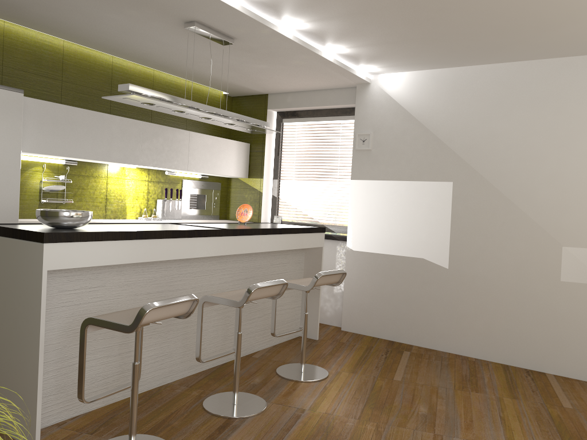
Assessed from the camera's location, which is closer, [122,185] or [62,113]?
[62,113]

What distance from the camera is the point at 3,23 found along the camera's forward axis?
4102 mm

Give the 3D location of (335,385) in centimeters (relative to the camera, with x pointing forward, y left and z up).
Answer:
(384, -31, -125)

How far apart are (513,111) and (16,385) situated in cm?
438

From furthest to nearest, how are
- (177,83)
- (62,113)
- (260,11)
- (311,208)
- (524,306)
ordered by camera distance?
(311,208), (177,83), (524,306), (62,113), (260,11)

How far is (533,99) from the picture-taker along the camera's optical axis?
4.52m

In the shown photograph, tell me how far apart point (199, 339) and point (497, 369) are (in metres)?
2.75

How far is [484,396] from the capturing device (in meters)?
3.80

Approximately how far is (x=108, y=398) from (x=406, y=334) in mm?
3004

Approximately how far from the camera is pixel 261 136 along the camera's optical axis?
20.6 feet

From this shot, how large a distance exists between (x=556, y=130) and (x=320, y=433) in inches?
128

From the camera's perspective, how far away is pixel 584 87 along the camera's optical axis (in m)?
4.31

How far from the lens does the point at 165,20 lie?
3.80m

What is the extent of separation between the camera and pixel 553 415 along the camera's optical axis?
351cm

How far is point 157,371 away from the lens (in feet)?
11.8

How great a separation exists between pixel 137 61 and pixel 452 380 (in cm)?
413

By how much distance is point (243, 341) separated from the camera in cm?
442

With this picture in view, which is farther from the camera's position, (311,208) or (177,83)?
(311,208)

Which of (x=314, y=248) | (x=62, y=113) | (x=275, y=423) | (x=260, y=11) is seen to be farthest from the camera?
(x=314, y=248)

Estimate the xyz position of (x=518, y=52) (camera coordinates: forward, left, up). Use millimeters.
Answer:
(4348, -1924, 1429)

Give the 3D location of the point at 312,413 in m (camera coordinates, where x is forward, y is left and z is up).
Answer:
(3.30, -0.12, -1.26)

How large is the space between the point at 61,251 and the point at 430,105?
3.72 meters

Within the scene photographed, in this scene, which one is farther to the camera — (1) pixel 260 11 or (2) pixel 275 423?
(1) pixel 260 11
